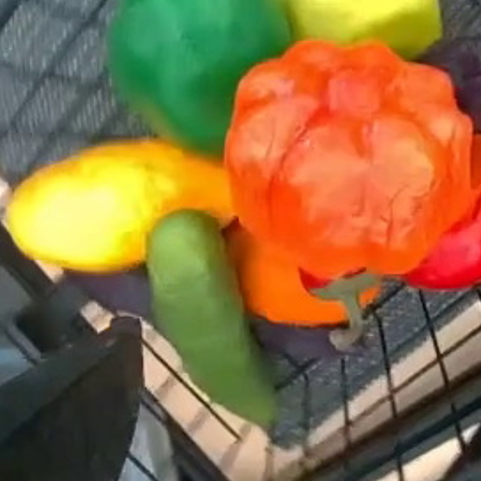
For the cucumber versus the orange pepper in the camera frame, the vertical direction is down.
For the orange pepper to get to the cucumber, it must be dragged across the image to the left.
